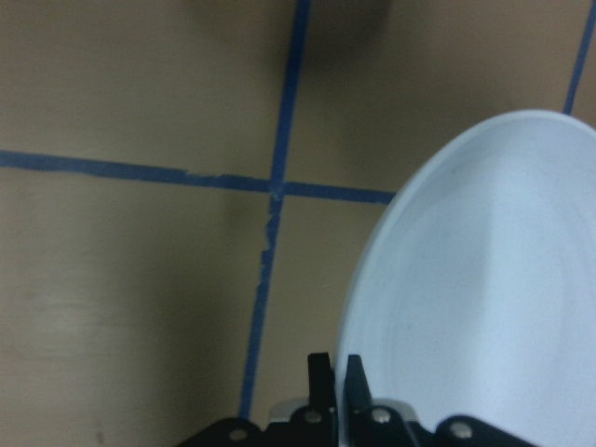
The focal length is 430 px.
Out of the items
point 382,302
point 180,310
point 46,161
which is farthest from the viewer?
point 180,310

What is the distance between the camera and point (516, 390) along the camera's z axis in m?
0.212

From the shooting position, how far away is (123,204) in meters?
0.283

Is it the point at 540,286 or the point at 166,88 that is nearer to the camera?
the point at 540,286

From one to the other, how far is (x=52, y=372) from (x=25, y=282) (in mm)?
66

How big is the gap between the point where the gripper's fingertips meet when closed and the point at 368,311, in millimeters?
40

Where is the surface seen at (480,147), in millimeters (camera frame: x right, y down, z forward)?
(77, -33, 185)

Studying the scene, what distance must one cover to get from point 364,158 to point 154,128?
0.493 ft

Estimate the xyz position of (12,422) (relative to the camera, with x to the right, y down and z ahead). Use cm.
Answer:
(-19.6, 13.5, 29.3)

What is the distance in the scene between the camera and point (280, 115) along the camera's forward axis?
30.0 cm

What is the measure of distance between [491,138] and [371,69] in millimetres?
149

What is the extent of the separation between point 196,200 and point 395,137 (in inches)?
6.11

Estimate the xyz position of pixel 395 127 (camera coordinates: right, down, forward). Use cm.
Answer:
(7.2, -7.4, 32.6)

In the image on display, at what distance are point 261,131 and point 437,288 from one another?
0.165 meters

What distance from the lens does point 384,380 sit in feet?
0.644

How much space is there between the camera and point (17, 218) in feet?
0.877

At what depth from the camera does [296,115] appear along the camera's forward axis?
0.995ft

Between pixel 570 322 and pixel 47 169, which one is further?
pixel 47 169

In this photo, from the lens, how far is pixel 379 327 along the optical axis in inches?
7.55

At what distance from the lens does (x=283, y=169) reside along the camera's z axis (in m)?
0.309

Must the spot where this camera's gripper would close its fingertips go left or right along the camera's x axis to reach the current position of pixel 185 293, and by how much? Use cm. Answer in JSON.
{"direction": "left", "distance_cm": 9.4}

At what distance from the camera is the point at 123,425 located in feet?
1.035

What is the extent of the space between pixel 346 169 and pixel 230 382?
186 mm

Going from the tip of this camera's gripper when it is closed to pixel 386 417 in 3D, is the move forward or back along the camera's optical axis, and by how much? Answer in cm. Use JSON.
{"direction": "back", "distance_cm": 4.8}

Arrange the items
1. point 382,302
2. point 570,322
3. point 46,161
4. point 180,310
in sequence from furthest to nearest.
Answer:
point 180,310 → point 46,161 → point 570,322 → point 382,302

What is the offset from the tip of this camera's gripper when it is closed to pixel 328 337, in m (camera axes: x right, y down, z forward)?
(0.010, 0.034, 0.190)

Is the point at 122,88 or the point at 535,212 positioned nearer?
the point at 535,212
